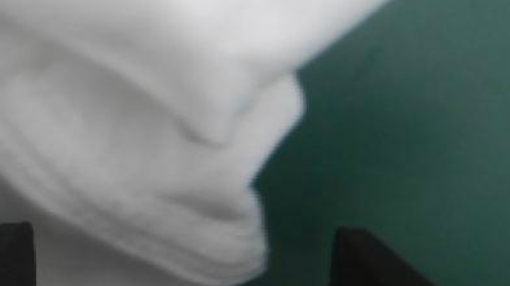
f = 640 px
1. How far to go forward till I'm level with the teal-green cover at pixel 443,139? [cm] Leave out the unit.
1.9
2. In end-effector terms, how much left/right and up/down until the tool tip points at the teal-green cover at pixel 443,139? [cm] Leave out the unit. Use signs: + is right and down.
[5.4, -1.9]
